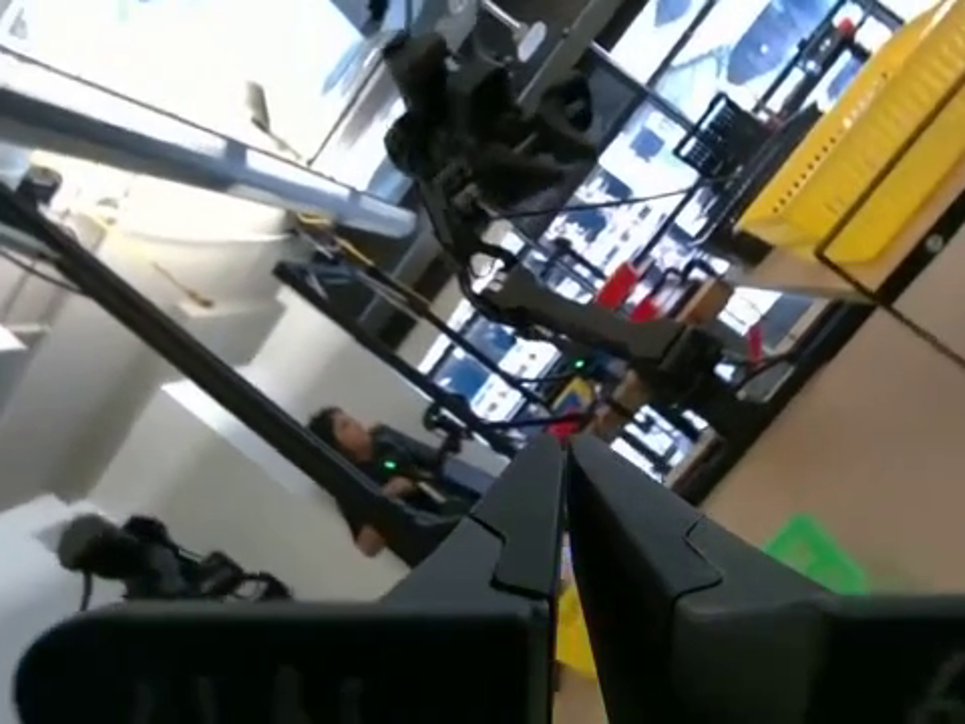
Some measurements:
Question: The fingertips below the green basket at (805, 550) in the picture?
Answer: No.

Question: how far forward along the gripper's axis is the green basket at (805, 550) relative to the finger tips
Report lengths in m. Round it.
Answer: The green basket at (805, 550): 0.26 m.

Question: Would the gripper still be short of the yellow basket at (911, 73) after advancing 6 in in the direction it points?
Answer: Yes.

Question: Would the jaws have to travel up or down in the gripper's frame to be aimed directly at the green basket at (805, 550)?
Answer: Shift down.

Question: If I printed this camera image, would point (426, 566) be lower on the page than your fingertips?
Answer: Yes.

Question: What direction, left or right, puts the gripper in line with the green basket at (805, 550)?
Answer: The answer is right.

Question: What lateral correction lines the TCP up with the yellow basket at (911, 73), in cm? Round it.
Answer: About 18 cm right, I think.

